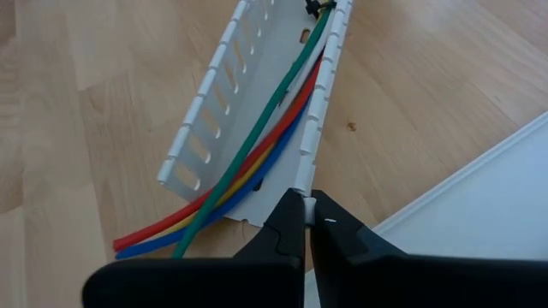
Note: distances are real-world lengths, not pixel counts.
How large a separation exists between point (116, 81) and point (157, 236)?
4.40 inches

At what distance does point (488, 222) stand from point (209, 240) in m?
0.13

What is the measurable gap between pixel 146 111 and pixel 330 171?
0.12 meters

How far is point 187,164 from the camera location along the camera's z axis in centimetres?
12.4

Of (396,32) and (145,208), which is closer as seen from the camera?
(145,208)

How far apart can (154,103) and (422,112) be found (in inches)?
6.13

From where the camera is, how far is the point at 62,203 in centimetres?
15.5

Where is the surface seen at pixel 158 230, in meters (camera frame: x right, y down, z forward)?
(-0.056, 0.036, 0.133)

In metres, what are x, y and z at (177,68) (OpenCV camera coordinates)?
(-0.064, -0.057, 0.182)

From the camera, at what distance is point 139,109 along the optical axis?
0.567ft

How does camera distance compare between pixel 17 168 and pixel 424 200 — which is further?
pixel 17 168

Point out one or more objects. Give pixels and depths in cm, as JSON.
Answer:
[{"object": "duct", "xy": [258, 112], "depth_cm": 15.2}]

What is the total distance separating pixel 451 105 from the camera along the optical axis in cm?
14.6

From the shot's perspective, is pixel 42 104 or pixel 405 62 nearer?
pixel 405 62

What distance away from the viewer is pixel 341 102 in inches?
6.14

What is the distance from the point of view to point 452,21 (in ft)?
0.55

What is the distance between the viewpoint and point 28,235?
0.15m

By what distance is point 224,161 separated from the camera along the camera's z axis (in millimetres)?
143
